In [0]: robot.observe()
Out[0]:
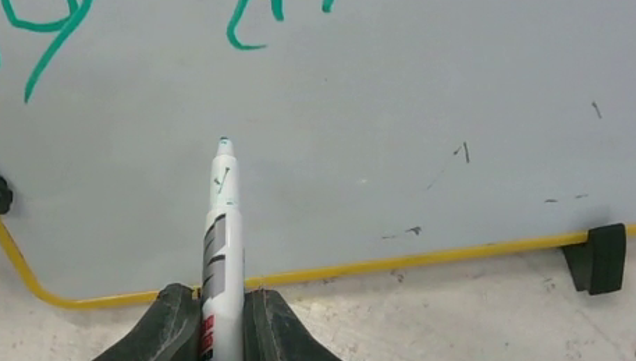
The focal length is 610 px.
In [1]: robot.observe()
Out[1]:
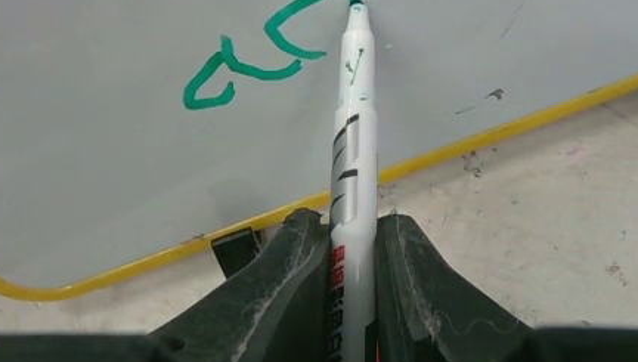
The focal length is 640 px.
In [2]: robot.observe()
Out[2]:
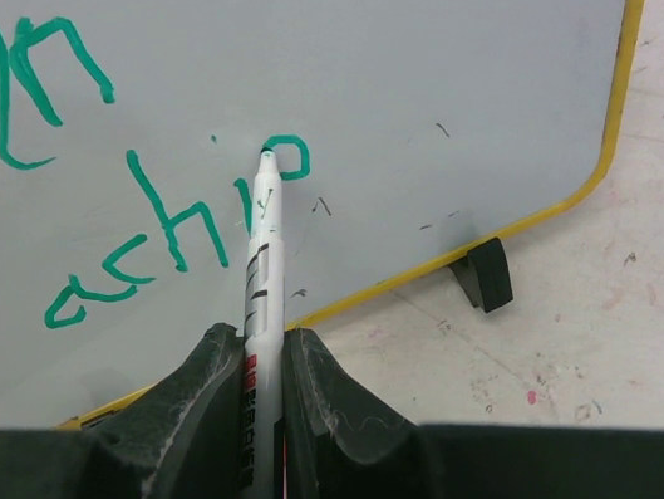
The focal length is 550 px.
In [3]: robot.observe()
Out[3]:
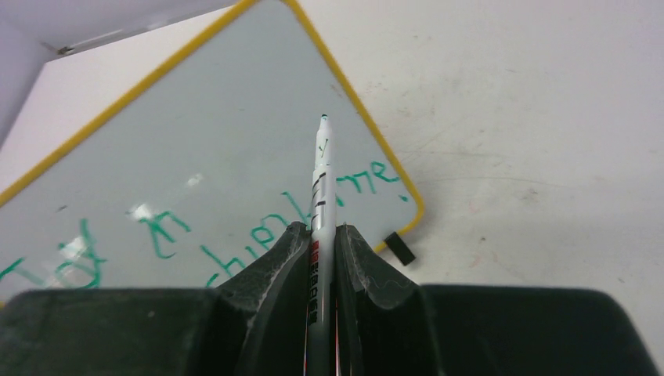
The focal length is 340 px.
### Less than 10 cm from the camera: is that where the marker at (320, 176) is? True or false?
False

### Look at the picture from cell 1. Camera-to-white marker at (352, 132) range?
14.4 cm

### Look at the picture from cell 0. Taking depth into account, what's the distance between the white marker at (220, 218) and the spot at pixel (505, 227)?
14.7 cm

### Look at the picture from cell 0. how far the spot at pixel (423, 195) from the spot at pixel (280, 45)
8.5 cm

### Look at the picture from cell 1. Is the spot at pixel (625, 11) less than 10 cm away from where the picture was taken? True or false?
False

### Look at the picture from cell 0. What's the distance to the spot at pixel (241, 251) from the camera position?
14.5 cm

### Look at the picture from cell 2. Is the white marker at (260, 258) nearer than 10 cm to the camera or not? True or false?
False

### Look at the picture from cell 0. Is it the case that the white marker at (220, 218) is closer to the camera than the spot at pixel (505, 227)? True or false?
True

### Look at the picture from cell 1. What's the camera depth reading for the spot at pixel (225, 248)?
20.8 cm

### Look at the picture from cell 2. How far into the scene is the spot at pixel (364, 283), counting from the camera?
21.0 cm

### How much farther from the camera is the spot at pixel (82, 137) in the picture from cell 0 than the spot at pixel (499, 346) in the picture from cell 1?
13.8 cm

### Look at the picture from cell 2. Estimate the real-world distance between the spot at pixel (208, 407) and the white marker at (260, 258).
5.9 cm

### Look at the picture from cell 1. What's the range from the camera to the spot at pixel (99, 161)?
18.3 cm

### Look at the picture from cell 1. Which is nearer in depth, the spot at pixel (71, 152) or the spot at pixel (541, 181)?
The spot at pixel (71, 152)

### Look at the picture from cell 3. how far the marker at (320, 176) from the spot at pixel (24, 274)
24.2 cm

